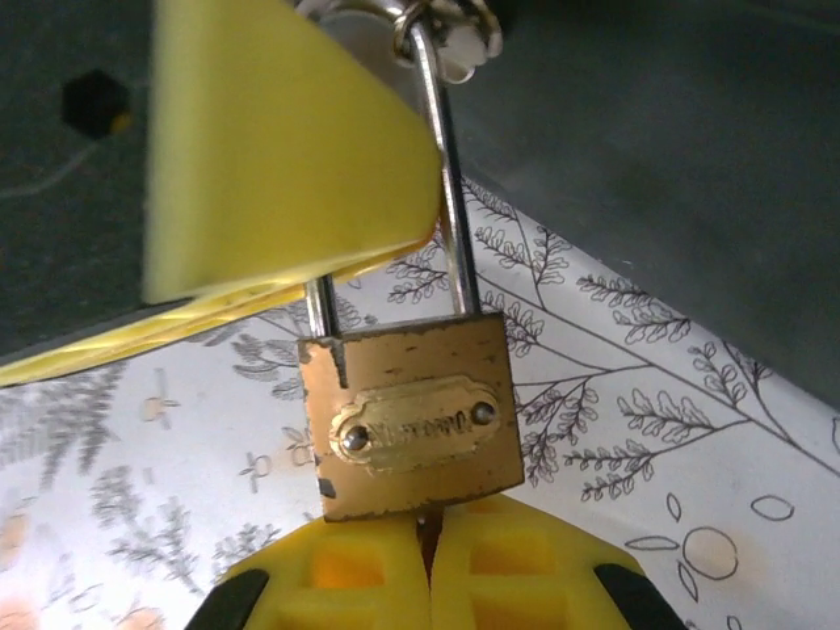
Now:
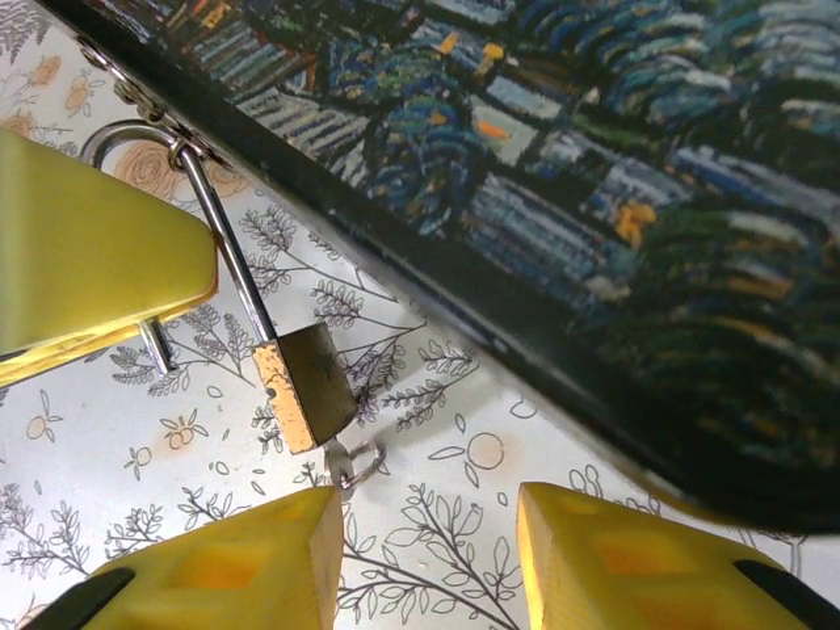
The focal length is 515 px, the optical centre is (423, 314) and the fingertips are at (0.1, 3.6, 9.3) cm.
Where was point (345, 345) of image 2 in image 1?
[518, 377]
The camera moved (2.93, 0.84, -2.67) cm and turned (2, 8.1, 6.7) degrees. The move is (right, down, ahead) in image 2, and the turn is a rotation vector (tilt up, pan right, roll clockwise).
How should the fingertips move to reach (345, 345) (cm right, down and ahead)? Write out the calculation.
In image 1: (518, 377)
Lens distortion: small
Without the rotation = (518, 377) rotated by (-2, -8.1, -6.7) degrees = (452, 387)
Shift in x = 452 - 345 = 107 px
Pixels from centre = 452 - 423 = 29 px
Depth = (focal length × move right - pixels from centre × move ahead) / shift = (515 × 2.93 - 29 × (-2.67)) / 107 = (1508.95 - (-77.43)) / 107 = 1586.38 / 107 = 14.8 cm
Right of the camera = (x - centre x) × depth / focal length = (345 - 423) × 14.8 / 515 = -2.2 cm
Down from the camera = (y - centre y) × depth / focal length = (345 - 314) × 14.8 / 515 = 0.9 cm
From the fingertips = (right, down, depth) - fingertips = (-2.2, 0.9, 14.8) - (0.1, 3.6, 9.3) = (-2.3, -2.7, 5.5) cm
Would closing now pinch that exact spot? no
